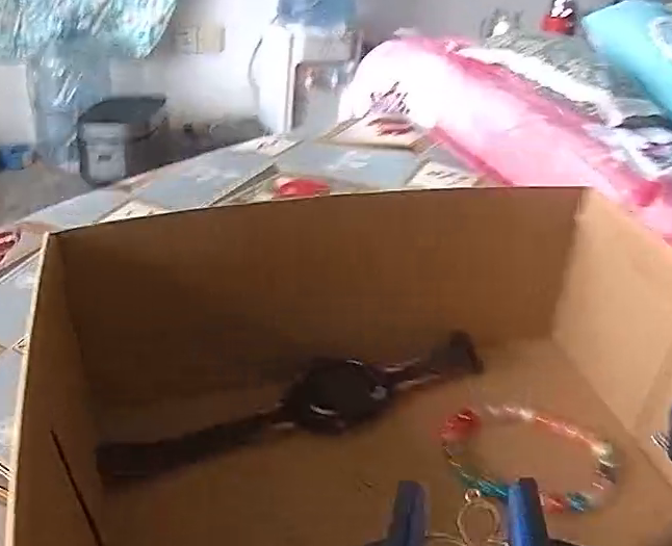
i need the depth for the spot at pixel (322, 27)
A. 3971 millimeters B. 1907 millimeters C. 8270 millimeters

B. 1907 millimeters

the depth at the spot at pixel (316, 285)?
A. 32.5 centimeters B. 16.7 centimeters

A. 32.5 centimeters

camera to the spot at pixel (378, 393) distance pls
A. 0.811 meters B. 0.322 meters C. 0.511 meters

B. 0.322 meters

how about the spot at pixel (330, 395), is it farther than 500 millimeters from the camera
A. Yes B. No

B. No

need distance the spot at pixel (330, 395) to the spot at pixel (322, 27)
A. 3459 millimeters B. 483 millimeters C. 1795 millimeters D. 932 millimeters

C. 1795 millimeters

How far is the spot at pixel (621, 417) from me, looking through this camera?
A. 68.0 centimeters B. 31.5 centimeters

B. 31.5 centimeters

